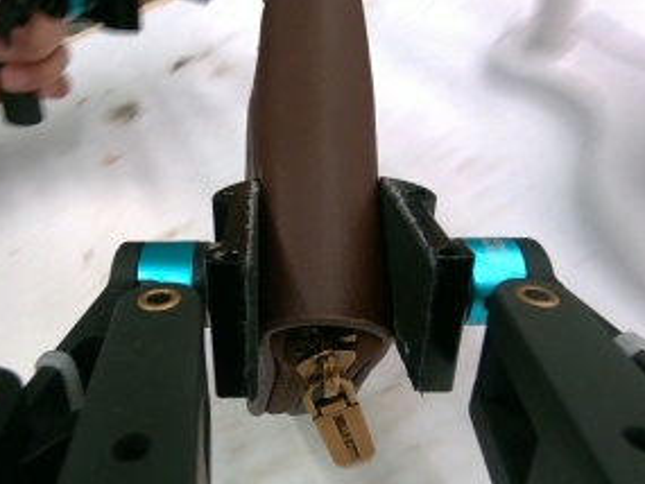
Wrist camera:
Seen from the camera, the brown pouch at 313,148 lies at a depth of 10 centimeters.
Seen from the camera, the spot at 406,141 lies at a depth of 26 centimeters.
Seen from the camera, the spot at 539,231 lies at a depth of 21 centimeters.
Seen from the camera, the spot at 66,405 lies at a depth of 6 centimeters.
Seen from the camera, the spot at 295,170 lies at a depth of 10 centimeters.
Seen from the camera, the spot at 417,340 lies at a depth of 8 centimeters.
